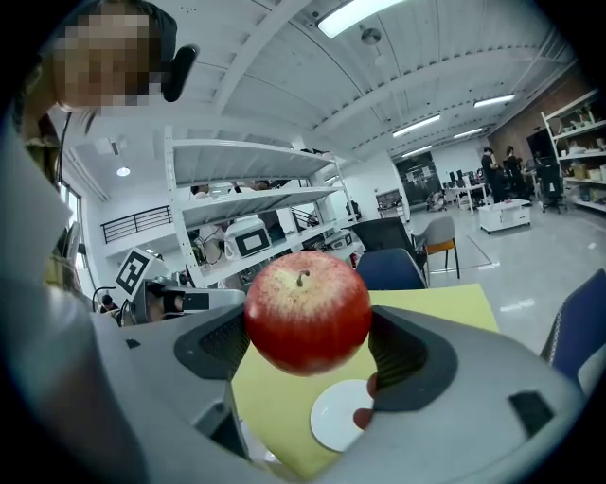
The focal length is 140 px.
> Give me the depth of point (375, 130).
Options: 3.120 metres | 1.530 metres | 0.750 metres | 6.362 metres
3.120 metres
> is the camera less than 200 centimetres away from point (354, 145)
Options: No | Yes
No
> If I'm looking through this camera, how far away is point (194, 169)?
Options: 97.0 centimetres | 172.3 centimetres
97.0 centimetres
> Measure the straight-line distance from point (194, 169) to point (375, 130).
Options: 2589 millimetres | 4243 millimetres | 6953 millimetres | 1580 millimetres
4243 millimetres
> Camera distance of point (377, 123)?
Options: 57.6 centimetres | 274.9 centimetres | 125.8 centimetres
274.9 centimetres
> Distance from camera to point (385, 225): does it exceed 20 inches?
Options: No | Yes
Yes
